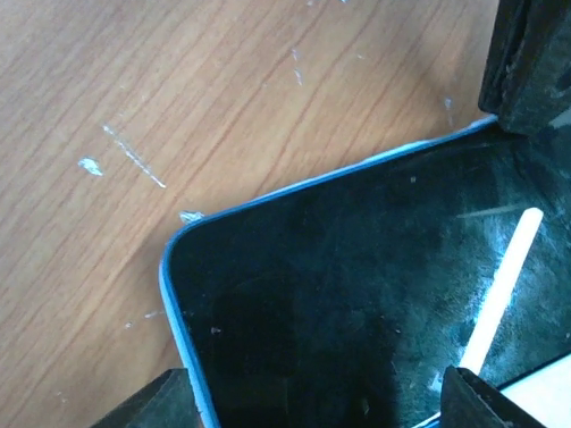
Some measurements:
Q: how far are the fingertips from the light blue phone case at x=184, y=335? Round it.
4cm.
